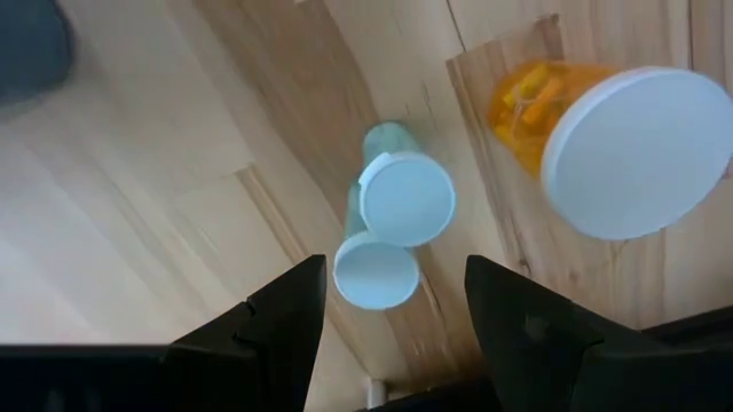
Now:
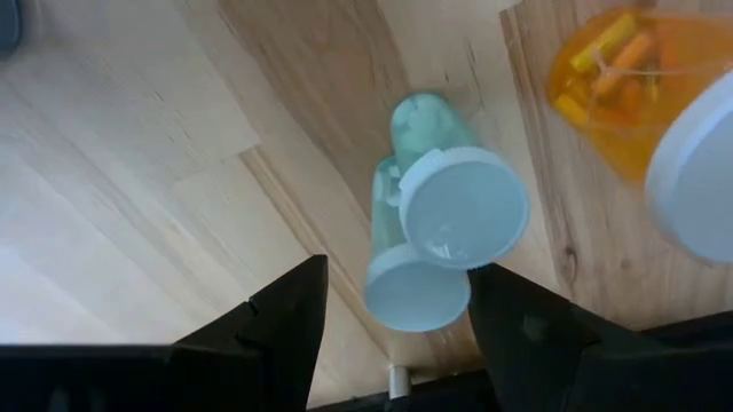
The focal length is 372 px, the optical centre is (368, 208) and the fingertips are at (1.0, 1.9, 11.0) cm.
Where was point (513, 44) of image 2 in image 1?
[458, 85]
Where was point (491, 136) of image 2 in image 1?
[447, 159]
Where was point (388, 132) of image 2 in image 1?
[361, 154]
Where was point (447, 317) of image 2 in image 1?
[403, 294]
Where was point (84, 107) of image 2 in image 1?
[109, 131]
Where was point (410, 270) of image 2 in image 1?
[370, 250]
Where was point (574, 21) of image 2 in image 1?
[504, 70]
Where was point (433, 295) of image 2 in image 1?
[389, 273]
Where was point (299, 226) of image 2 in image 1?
[285, 237]
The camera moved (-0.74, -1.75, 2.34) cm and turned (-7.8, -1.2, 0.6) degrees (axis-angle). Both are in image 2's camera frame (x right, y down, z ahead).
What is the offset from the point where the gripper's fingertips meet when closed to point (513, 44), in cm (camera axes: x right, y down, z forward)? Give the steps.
In image 1: (458, 85)
Lens distortion: small
With the camera's turn undone = (458, 85) rotated by (7.8, 1.2, -0.6) degrees = (470, 24)
Disparity in x = 470 - 513 = -43 px
Pixels from centre = 470 - 368 = 102 px
Depth = (focal length * move right - pixels from centre * move ahead) / disparity = (372 * (-0.74) - 102 * 2.34) / (-43) = (-275.28 - 238.68) / (-43) = -513.96 / (-43) = 12.0 cm
Right of the camera = (x - centre x) * depth / focal length = (513 - 368) * 12.0 / 372 = 4.7 cm
Down from the camera = (y - centre y) * depth / focal length = (44 - 208) * 12.0 / 372 = -5.3 cm
Offset = (right, down, depth) - fingertips = (4.7, -5.3, 12.0) - (1.0, 1.9, 11.0) = (3.7, -7.2, 1.0) cm
Between the fingers? no
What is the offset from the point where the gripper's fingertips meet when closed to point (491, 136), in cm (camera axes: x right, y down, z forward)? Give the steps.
In image 1: (447, 159)
Lens distortion: small
With the camera's turn undone = (447, 159) rotated by (7.8, 1.2, -0.6) degrees = (457, 105)
Disparity in x = 457 - 491 = -34 px
Pixels from centre = 457 - 368 = 89 px
Depth = (focal length * move right - pixels from centre * move ahead) / disparity = (372 * (-0.74) - 89 * 2.34) / (-34) = (-275.28 - 208.26) / (-34) = -483.54 / (-34) = 14.2 cm
Right of the camera = (x - centre x) * depth / focal length = (491 - 368) * 14.2 / 372 = 4.7 cm
Down from the camera = (y - centre y) * depth / focal length = (136 - 208) * 14.2 / 372 = -2.7 cm
Offset = (right, down, depth) - fingertips = (4.7, -2.7, 14.2) - (1.0, 1.9, 11.0) = (3.7, -4.6, 3.2) cm
Between the fingers? no
